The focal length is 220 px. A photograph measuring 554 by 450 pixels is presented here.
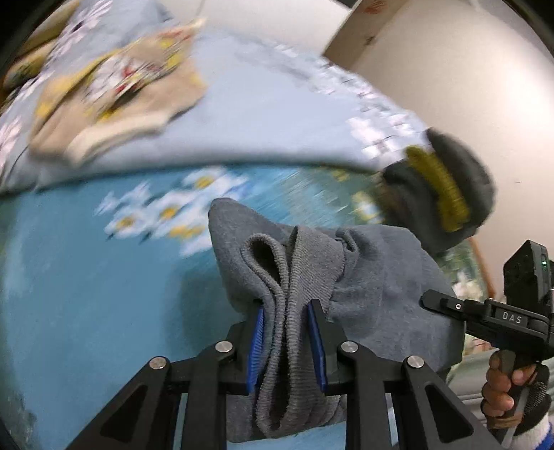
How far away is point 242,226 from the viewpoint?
157 mm

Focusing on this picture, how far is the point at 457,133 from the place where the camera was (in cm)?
145.9

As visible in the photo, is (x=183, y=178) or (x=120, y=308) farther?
(x=183, y=178)

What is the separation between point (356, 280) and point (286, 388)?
97 millimetres

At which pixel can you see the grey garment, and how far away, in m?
[369, 278], 0.163 m

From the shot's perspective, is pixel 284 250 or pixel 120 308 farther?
pixel 120 308

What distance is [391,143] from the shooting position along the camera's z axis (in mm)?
630

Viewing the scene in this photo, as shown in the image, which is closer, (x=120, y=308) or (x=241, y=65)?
(x=120, y=308)

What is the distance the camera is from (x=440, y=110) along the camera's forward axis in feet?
5.129

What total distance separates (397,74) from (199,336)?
299.2 centimetres

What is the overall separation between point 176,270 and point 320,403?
8.94 inches

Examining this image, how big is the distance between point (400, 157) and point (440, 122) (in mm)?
1823

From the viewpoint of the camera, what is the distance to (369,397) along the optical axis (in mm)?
48

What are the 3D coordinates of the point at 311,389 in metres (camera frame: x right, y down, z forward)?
(0.018, 0.085, 0.090)

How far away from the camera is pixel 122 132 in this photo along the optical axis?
0.257 m

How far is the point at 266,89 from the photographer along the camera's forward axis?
0.536 metres

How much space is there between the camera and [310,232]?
0.505 ft

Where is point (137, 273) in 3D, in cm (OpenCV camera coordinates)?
(-17.4, 5.6, 22.9)

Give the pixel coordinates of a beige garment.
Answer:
(118, 88)

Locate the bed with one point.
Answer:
(83, 281)
